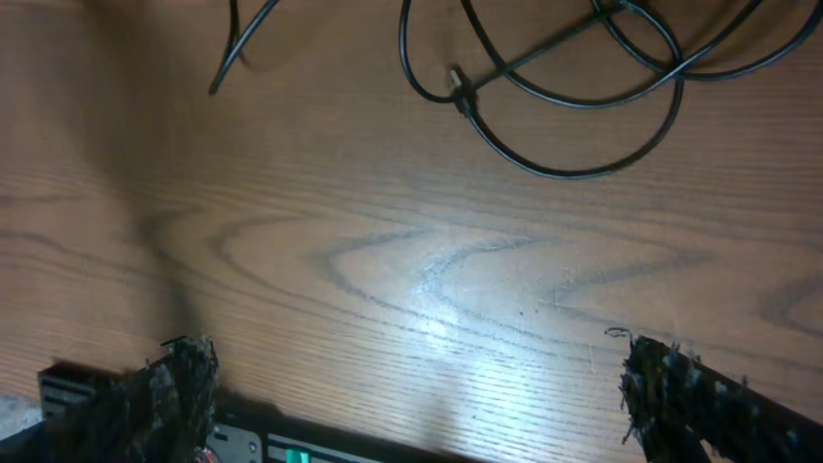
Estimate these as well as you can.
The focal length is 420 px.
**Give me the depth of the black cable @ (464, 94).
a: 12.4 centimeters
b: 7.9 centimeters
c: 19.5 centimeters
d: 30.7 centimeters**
d: 30.7 centimeters

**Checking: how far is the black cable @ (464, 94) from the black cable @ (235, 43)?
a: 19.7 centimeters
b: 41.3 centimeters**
a: 19.7 centimeters

